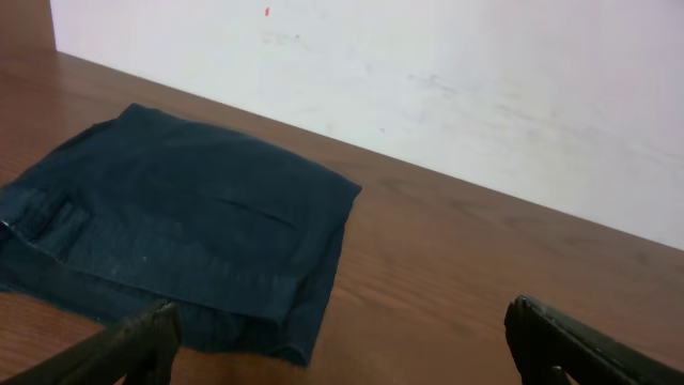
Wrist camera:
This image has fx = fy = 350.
Which one is farther, camera-wise: the surface at (141,121) or the surface at (513,225)?
The surface at (513,225).
Which one is farther, camera-wise: the surface at (662,135) or the surface at (179,132)?
The surface at (662,135).
Which one is farther, camera-wise: the surface at (578,188) or the surface at (130,151)?
The surface at (578,188).
Tell me the distance between the camera and the surface at (220,368).
0.232 meters.
